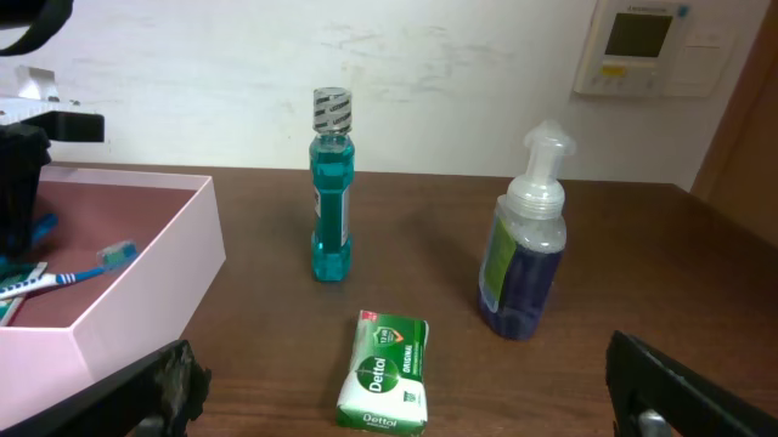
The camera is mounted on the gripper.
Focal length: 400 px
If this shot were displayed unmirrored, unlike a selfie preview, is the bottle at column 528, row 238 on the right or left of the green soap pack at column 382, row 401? right
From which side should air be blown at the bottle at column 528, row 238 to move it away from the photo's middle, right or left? left
